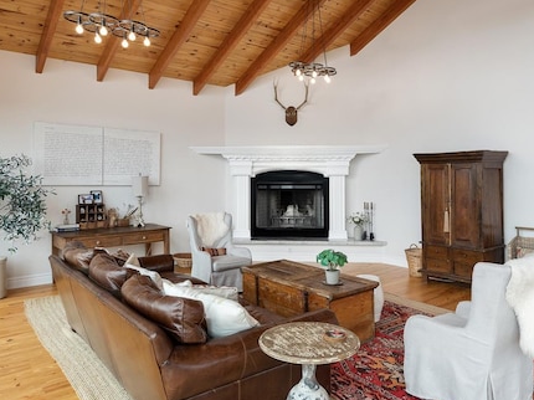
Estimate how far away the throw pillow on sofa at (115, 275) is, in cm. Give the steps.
Edge pixels: (90, 260), (124, 283)
True size ≈ 27.1 cm
Size in the image = sqrt((124 - 90)^2 + (283 - 260)^2) = 41 px
Focal length ≈ 410 px
Depth = focal length * true size / size in the image = 410 * 27.1 / 41 = 271.0 cm
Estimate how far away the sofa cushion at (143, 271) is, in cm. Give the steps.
Edge pixels: (125, 260), (163, 284)
True size ≈ 30.1 cm
Size in the image = sqrt((163 - 125)^2 + (284 - 260)^2) = 45 px
Depth = focal length * true size / size in the image = 410 * 30.1 / 45 = 274.2 cm
